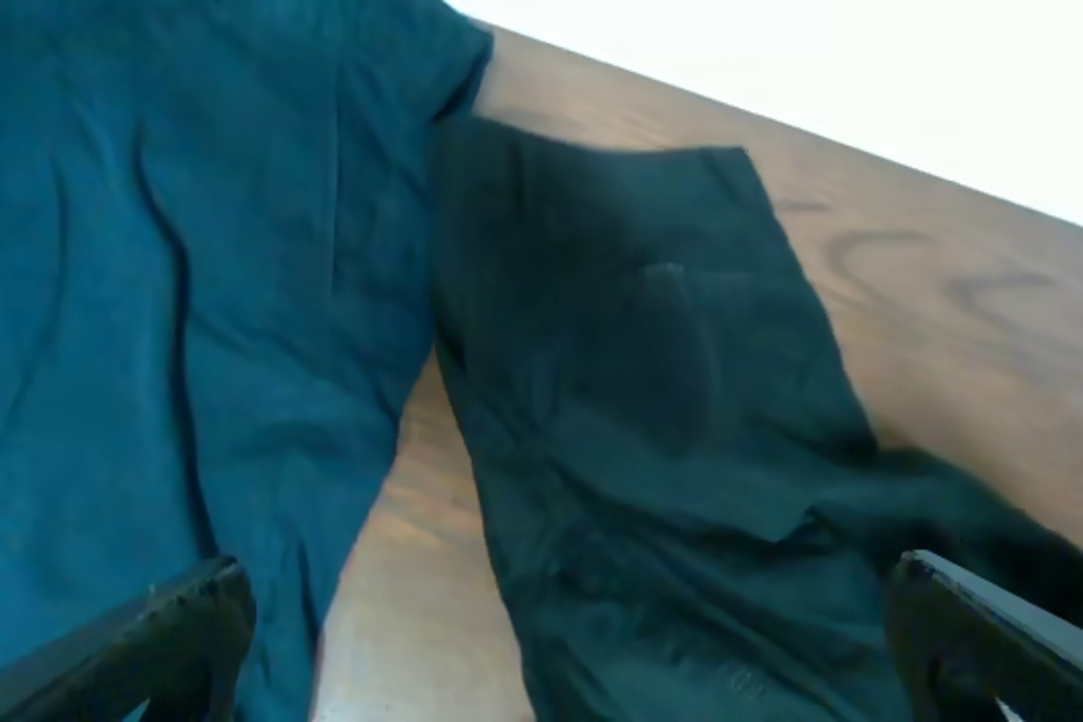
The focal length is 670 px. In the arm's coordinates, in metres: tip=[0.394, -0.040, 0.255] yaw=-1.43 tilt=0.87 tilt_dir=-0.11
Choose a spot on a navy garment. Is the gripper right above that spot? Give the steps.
Navy garment: pixel (95, 292)
Where the gripper would land: (419, 607)
Gap right in the picture ~ -0.151 m
Gap up in the picture ~ 0.120 m
Picture right, in the arm's axes = (cos(yaw), sin(yaw)) = (cos(-1.43), sin(-1.43)) = (0.140, -0.990)
Picture up, in the arm's axes = (-sin(yaw), cos(yaw)) = (0.990, 0.140)
Move = gap right * picture right + gap up * picture up = -0.151 * (0.140, -0.990) + 0.120 * (0.990, 0.140) = (0.098, 0.166) m
Goal = tip + move = (0.394, -0.040) + (0.098, 0.166) = (0.492, 0.126) m
Length of the move = sqrt(0.098**2 + 0.166**2) = 0.193 m
Lined up (within 0.02 m)? 0.193 >= 0.02, so no
